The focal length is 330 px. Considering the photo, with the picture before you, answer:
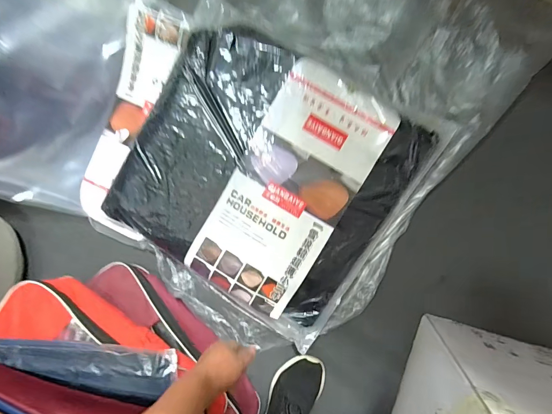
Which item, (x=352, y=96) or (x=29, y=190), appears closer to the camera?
(x=352, y=96)

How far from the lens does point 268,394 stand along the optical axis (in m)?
0.725

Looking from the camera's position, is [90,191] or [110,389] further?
[90,191]

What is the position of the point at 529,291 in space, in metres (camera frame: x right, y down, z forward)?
(0.532, 0.178, 0.698)

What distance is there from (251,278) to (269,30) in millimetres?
499

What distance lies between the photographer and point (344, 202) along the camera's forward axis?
0.647 m

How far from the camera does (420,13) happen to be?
0.615 m

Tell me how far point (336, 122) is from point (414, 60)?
0.639 feet

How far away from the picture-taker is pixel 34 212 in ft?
2.720

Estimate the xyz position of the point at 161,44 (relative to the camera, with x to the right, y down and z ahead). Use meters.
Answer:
(-0.249, -0.353, 0.724)

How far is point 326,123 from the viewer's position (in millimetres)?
647

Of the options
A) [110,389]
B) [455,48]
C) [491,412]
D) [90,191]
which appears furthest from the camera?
[90,191]

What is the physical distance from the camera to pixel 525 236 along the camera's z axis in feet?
2.376

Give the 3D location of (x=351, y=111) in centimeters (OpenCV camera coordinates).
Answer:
(14.5, -18.3, 63.8)

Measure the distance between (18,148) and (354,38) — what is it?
722mm

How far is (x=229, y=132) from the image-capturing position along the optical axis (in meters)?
0.661

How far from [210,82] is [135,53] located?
0.229m

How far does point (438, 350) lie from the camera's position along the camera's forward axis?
561 mm

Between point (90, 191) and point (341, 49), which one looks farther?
point (90, 191)

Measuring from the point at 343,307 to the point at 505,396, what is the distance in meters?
0.307

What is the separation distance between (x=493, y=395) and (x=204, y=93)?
2.185 ft

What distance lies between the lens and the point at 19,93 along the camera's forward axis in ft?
2.133

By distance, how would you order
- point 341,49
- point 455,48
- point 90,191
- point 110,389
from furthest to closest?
point 90,191 → point 341,49 → point 455,48 → point 110,389
